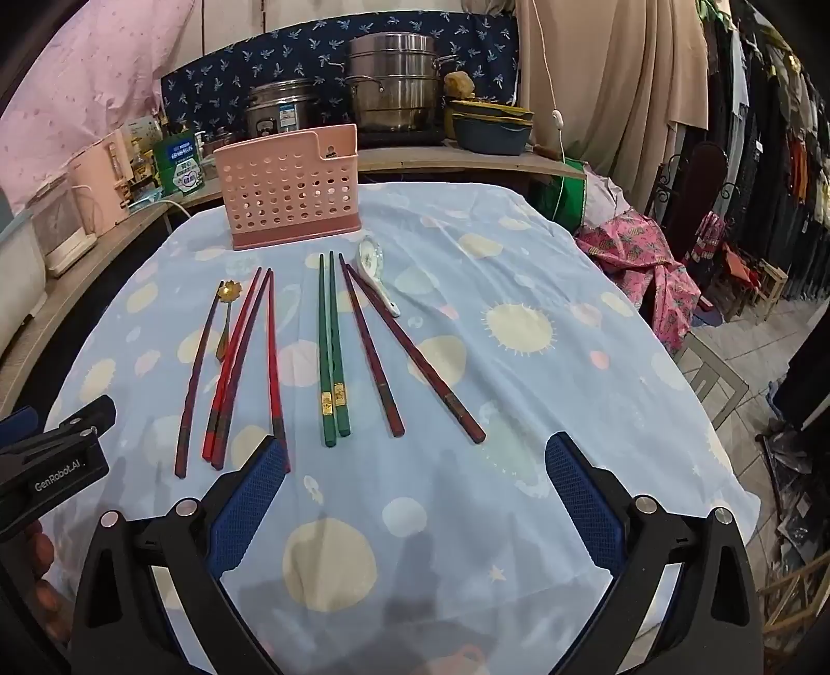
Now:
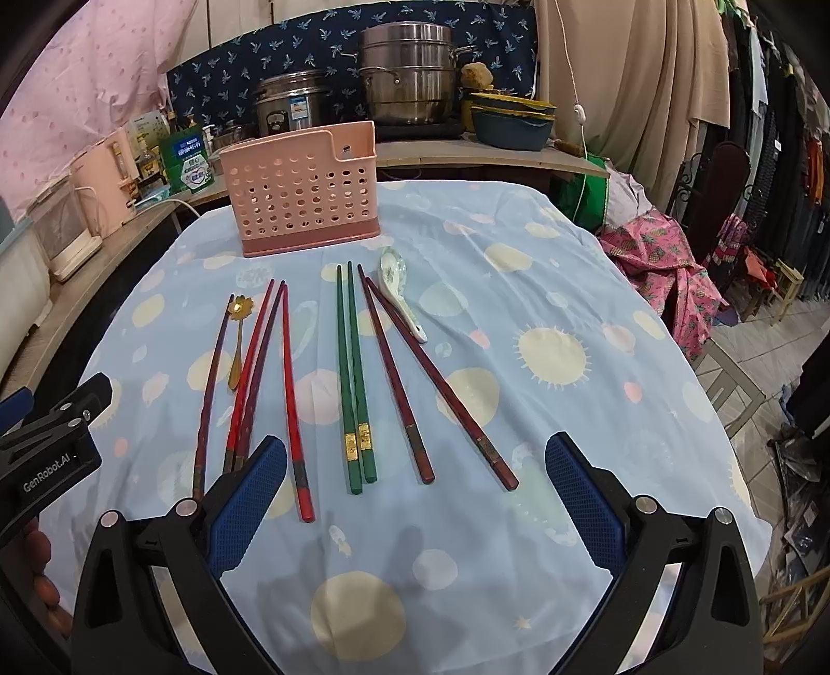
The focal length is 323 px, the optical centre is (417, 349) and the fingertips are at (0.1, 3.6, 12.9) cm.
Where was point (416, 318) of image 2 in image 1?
[391, 296]
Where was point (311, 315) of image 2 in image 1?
[294, 296]
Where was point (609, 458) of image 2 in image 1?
[581, 418]
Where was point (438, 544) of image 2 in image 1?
[408, 492]
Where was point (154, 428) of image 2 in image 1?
[144, 397]
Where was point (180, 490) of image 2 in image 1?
[164, 448]
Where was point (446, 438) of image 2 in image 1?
[416, 396]
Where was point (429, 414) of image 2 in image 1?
[400, 375]
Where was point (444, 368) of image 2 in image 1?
[416, 337]
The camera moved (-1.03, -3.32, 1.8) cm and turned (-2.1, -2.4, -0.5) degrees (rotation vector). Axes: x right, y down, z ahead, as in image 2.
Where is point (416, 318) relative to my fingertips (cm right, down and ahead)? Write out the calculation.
Same point in image 1: (391, 296)
Lens distortion: small
Without the rotation = (391, 296) rotated by (2.1, 2.4, 0.5) degrees = (405, 284)
Disparity in y = 284 - 318 = -34 px
Pixels from centre = 284 - 349 = -65 px
Depth = (focal length * move down - pixels from centre * move ahead) / disparity = (323 * (-3.32) - (-65) * 1.8) / (-34) = (-1072.36 - (-117)) / (-34) = -955.36 / (-34) = 28.1 cm
Right of the camera = (x - centre x) * depth / focal length = (416 - 417) * 28.1 / 323 = -0.1 cm
Down from the camera = (y - centre y) * depth / focal length = (318 - 349) * 28.1 / 323 = -2.7 cm
From the fingertips = (right, down, depth) - fingertips = (-0.1, -2.7, 28.1) - (0.1, 3.6, 12.9) = (-0.2, -6.3, 15.2) cm
Between the fingers? no
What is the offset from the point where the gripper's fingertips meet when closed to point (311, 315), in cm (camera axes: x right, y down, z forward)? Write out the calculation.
Same point in image 1: (294, 296)
Lens distortion: too large to triangulate
Depth: about 28.2 cm
Right of the camera: about -9.6 cm
Down from the camera: about -3.1 cm
From the fingertips = (right, down, depth) - fingertips = (-9.6, -3.1, 28.2) - (0.1, 3.6, 12.9) = (-9.7, -6.7, 15.3) cm
Between the fingers? no
